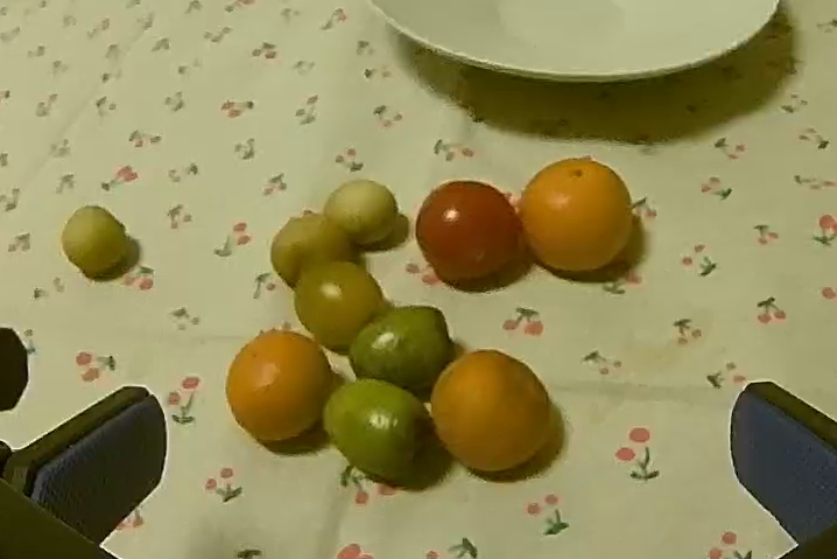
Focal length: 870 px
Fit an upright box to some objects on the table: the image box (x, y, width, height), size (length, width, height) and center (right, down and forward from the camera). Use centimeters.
- orange fruit: [429, 350, 127, 123], [3.2, 2.8, 2.6], [2.1, 4.1, 25.0] cm
- green fruit: [323, 378, 105, 105], [2.9, 2.2, 2.1], [-1.3, 4.6, 25.4] cm
- orange fruit: [225, 329, 108, 114], [3.2, 2.5, 2.5], [-4.2, 3.6, 26.5] cm
- orange fruit: [519, 158, 115, 115], [3.6, 2.9, 2.9], [5.5, -1.9, 30.1] cm
- red tomato: [415, 181, 108, 103], [3.5, 2.6, 2.4], [1.7, -1.5, 30.5] cm
- green fruit: [270, 211, 83, 76], [2.7, 1.4, 2.1], [-3.7, -0.8, 30.8] cm
- green fruit: [323, 179, 75, 68], [2.4, 1.7, 1.8], [-2.1, -2.2, 32.2] cm

